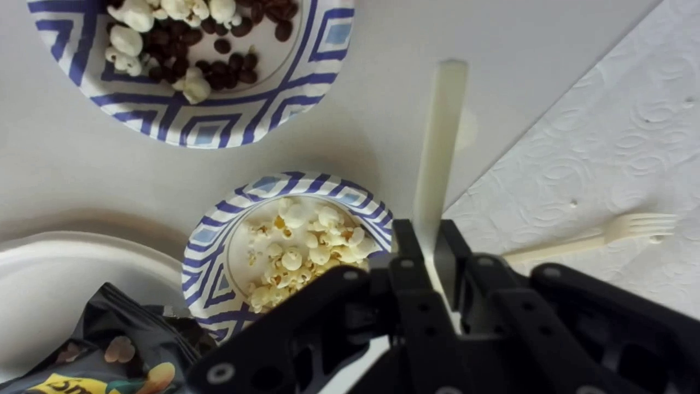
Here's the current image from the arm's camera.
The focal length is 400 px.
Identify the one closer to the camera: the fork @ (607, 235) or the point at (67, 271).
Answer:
the point at (67, 271)
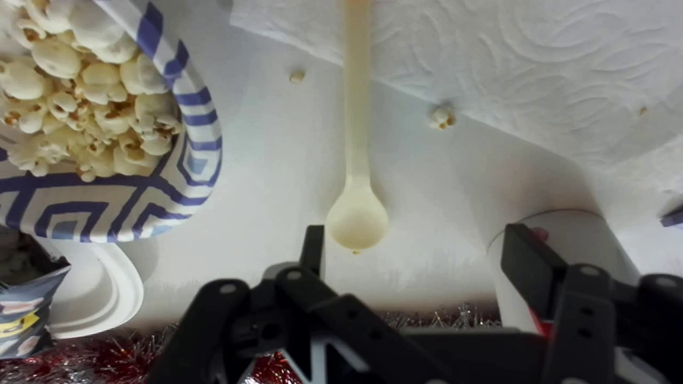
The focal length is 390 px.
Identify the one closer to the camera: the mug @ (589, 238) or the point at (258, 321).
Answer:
the point at (258, 321)
